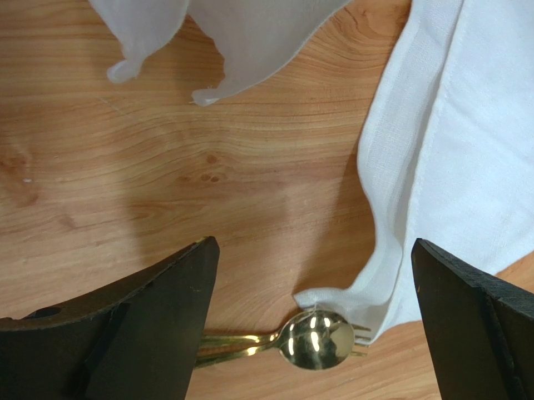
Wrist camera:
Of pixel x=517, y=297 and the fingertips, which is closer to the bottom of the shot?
pixel x=517, y=297
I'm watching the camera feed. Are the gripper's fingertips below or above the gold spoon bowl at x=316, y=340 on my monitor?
above
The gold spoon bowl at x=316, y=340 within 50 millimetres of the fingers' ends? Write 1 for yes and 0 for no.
0
